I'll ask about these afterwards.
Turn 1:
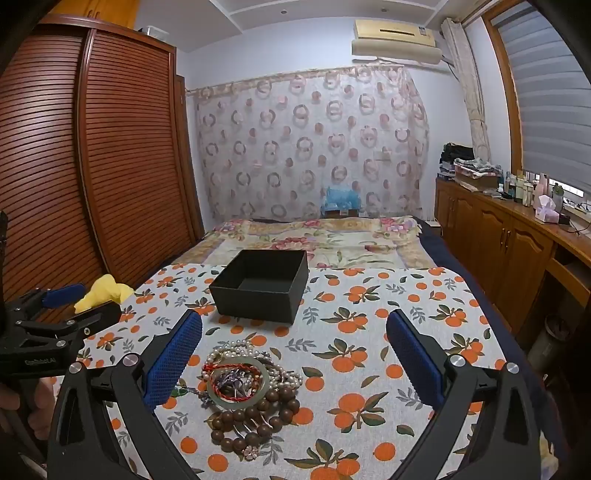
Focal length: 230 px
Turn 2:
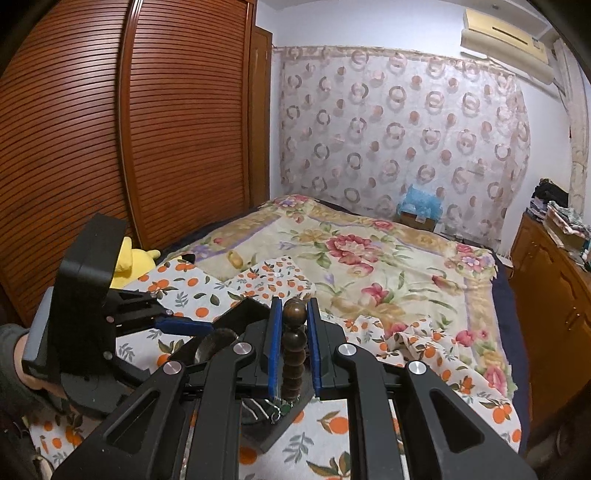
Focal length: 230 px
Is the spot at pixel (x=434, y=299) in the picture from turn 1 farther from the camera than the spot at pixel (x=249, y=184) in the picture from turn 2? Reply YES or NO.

NO

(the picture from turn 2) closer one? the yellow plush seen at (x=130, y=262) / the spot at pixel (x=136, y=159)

the yellow plush seen at (x=130, y=262)

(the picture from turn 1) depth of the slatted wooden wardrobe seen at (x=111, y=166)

around 0.734 metres

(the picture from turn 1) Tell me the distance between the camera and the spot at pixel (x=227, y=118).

around 1.959 metres

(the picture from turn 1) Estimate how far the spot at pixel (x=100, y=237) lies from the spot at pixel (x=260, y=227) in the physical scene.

around 1.047 metres

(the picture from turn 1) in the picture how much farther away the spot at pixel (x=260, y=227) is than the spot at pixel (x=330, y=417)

around 1.379 metres

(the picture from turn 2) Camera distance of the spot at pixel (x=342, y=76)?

around 1.520 metres

